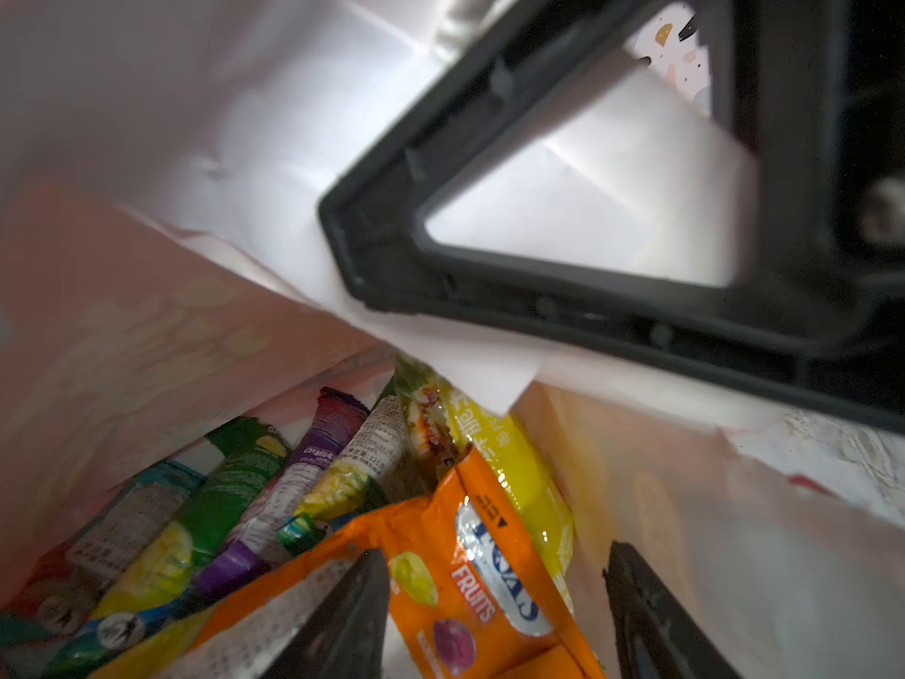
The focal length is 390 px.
The photo shows the green packet at (144, 597), relative to the orange packet at (478, 614), on the left.
best vertical move in the frame to get closer to the orange packet at (478, 614): down
The vertical direction in the image that takes the gripper away from the green packet at (144, 597) is up.
